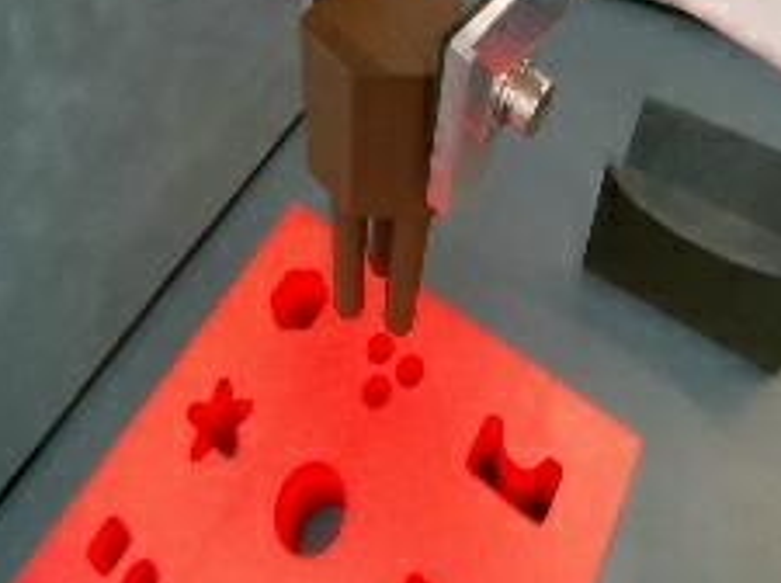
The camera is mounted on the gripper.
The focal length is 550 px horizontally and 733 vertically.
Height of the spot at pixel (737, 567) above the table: 0.0 centimetres
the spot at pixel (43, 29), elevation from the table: 12.2 centimetres
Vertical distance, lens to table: 32.1 centimetres
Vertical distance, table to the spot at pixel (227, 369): 5.0 centimetres
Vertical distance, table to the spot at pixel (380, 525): 5.0 centimetres
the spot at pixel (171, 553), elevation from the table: 5.0 centimetres
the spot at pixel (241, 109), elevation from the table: 3.3 centimetres
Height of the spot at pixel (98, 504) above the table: 4.9 centimetres
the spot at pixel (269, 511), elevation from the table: 5.0 centimetres
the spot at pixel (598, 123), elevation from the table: 0.0 centimetres
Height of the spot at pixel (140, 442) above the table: 4.9 centimetres
